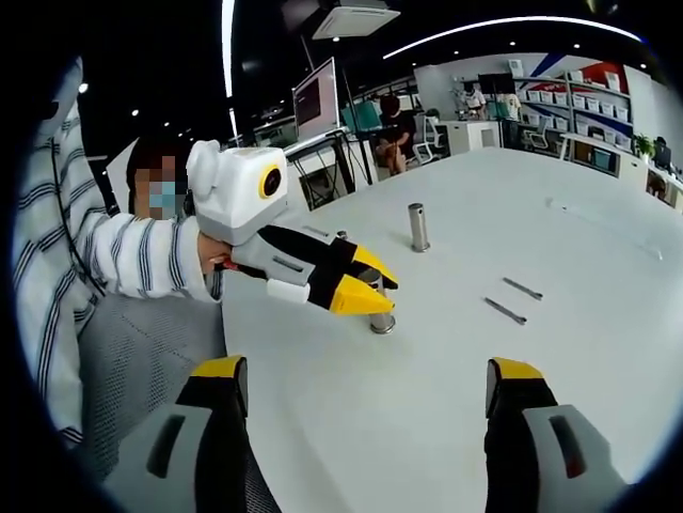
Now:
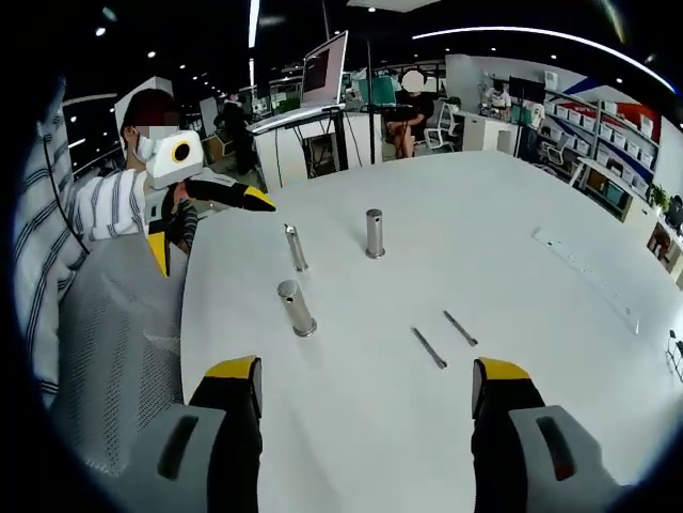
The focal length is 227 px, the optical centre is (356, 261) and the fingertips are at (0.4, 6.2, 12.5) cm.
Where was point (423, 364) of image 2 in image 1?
[504, 324]
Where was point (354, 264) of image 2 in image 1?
[406, 260]
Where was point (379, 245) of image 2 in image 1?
[424, 238]
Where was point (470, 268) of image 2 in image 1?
[508, 240]
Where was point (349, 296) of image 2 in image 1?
[413, 287]
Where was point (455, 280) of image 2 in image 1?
[500, 252]
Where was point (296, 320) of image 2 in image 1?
[373, 318]
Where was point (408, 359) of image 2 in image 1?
[489, 324]
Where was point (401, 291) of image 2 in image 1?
[459, 271]
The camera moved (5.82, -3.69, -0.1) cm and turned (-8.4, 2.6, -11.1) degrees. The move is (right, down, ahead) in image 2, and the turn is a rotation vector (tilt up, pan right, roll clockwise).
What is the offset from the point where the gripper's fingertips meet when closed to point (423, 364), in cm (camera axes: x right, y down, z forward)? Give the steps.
Same point in image 1: (504, 324)
Lens distortion: too large to triangulate
Depth ≈ 18.9 cm
Right of the camera ≈ 6.3 cm
Down from the camera ≈ 9.5 cm
Offset = (right, down, depth) − fingertips = (6.3, 9.5, 18.9) − (0.4, 6.2, 12.5) = (5.9, 3.3, 6.4) cm
If I closed now, would that point be between the fingertips? no
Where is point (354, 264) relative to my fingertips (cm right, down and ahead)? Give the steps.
Same point in image 1: (406, 260)
Lens distortion: small
Corrected for the turn = (406, 260) rotated by (8.4, -2.6, 11.1) degrees = (398, 236)
Disparity in x = 398 − 354 = 44 px
Pixels from centre = 398 − 356 = 42 px
Depth = (focal length × move right − pixels from centre × move ahead) / disparity = (227 × 5.82 − 42 × (-0.1)) / 44 = (1321.14 − (-4.2)) / 44 = 1325.34 / 44 = 30.1 cm
Right of the camera = (x − centre x) × depth / focal length = (354 − 356) × 30.1 / 227 = -0.3 cm
Down from the camera = (y − centre y) × depth / focal length = (264 − 261) × 30.1 / 227 = 0.4 cm
Offset = (right, down, depth) − fingertips = (-0.3, 0.4, 30.1) − (0.4, 6.2, 12.5) = (-0.7, -5.8, 17.6) cm
If I closed now, would that point be between the fingertips? no
